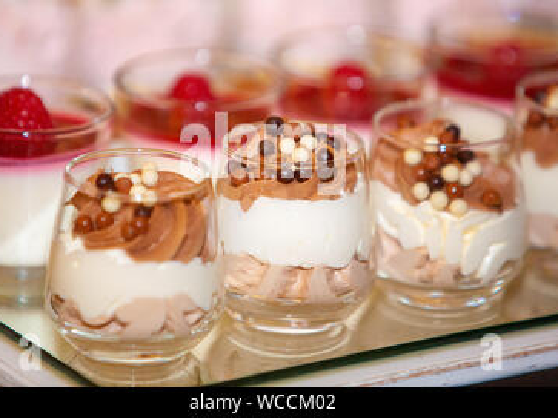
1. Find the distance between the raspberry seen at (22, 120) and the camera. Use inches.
The raspberry seen at (22, 120) sits about 23.0 in away.
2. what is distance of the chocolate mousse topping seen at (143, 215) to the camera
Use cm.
It's roughly 52.2 cm from the lens.
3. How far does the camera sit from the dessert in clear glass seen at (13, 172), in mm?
It's about 585 mm away.
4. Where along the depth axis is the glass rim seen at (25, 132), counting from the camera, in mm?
The camera is 577 mm from the glass rim seen at (25, 132).
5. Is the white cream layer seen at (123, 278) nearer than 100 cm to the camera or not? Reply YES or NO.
YES.
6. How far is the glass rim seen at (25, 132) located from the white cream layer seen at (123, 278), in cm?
About 8.1 cm.
